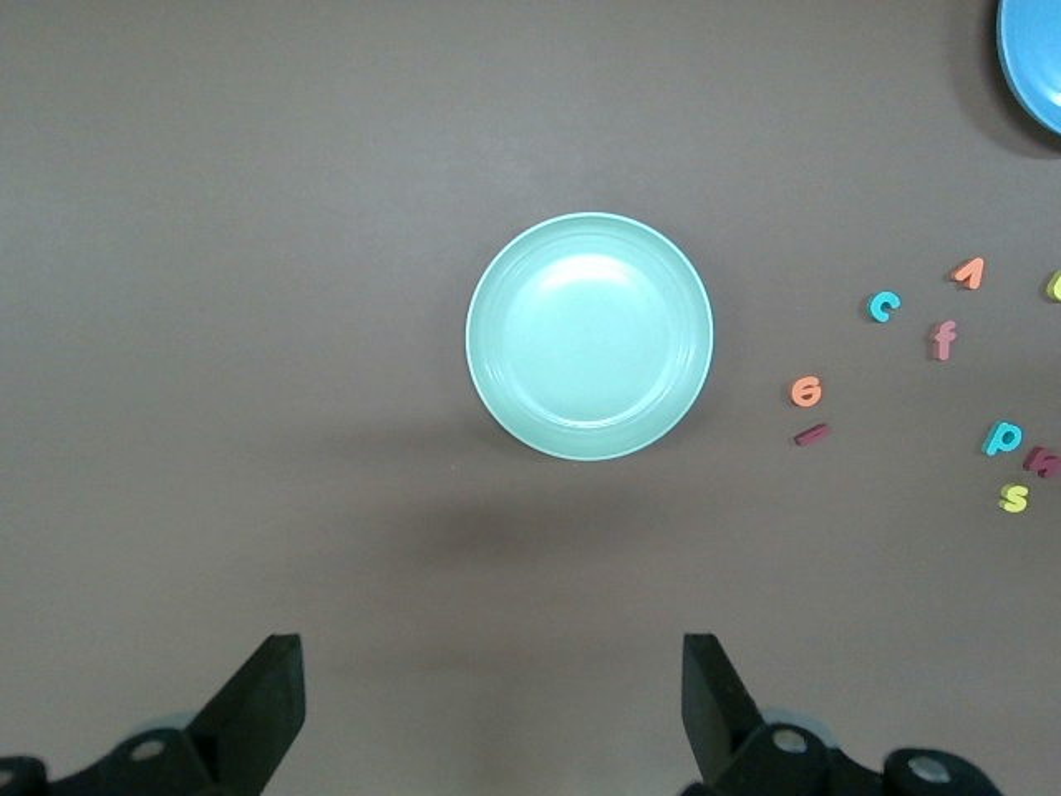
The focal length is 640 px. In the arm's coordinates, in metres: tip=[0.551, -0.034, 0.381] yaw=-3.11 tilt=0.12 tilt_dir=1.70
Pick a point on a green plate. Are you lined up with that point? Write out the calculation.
Green plate: at (591, 330)
Spot straight below the gripper: (517, 387)
Gap right in the picture ≈ 0.061 m
Gap up in the picture ≈ 0.045 m
Picture right, in the arm's axes = (cos(yaw), sin(yaw)) = (cos(-3.11), sin(-3.11)) = (-1.000, -0.032)
Picture up, in the arm's axes = (-sin(yaw), cos(yaw)) = (0.032, -1.000)
Move = gap right × picture right + gap up × picture up = 0.061 × (-1.000, -0.032) + 0.045 × (0.032, -1.000) = (-0.060, -0.047) m
Target = tip + move = (0.551, -0.034) + (-0.060, -0.047) = (0.491, -0.081) m
Distance to move = √((-0.060)² + (-0.047)²) = 0.076 m
Lined up (within 0.02 m)? 0.076 ≥ 0.02, so no
